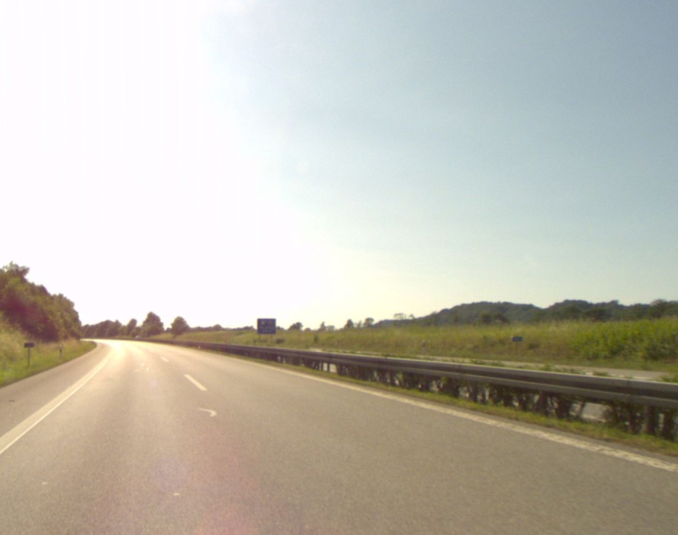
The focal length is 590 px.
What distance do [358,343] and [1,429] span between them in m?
56.0

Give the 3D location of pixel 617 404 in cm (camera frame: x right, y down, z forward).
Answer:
(336, 184, 902)

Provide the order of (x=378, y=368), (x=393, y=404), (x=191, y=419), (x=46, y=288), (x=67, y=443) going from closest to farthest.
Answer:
(x=67, y=443) → (x=191, y=419) → (x=393, y=404) → (x=378, y=368) → (x=46, y=288)

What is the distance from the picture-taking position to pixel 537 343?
40858mm

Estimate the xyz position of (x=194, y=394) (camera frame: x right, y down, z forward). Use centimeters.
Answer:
(-378, 330, 1488)

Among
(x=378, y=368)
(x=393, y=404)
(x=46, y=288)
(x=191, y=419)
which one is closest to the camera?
(x=191, y=419)

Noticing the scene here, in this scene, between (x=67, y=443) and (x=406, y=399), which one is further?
(x=406, y=399)

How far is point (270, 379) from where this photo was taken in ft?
63.1

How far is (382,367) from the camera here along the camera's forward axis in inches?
640

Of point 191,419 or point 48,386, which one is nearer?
point 191,419

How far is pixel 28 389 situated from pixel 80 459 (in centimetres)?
1125

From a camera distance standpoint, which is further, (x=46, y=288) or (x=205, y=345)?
(x=46, y=288)

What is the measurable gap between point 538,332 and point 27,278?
47368mm

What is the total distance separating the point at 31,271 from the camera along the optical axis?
58.5 metres

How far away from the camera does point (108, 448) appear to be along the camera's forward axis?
306 inches

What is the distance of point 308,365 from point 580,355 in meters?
17.7

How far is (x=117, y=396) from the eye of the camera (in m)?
14.3

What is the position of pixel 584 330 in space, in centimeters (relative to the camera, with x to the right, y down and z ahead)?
(1343, 403, 4122)

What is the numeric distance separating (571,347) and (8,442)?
34054mm

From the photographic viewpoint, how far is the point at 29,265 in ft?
193

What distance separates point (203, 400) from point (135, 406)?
1.81 metres

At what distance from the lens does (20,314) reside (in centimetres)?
4908

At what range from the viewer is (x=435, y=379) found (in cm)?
1357
